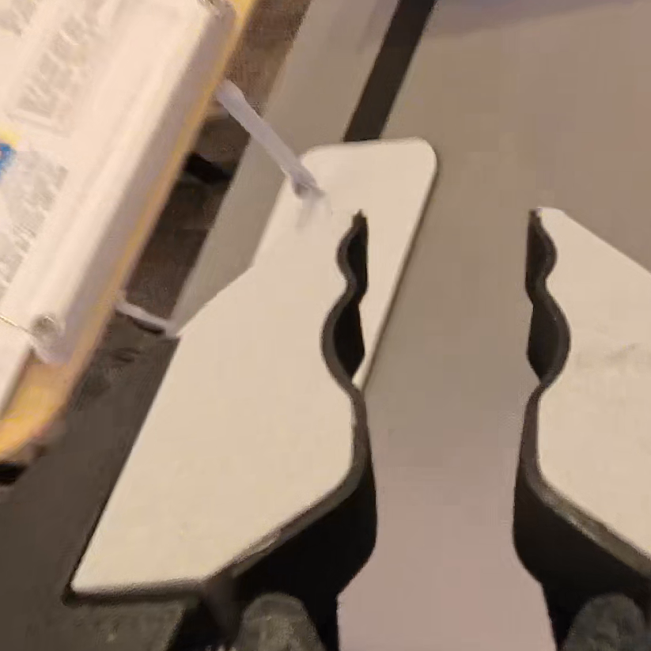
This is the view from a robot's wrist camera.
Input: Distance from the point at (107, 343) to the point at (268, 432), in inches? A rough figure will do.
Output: 93
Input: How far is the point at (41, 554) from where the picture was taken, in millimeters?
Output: 73
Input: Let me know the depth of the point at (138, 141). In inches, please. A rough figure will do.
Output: 13
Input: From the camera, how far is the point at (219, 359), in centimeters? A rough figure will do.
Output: 9
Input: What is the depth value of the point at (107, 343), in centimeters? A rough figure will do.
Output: 233
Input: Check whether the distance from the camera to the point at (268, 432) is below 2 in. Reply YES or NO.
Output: NO
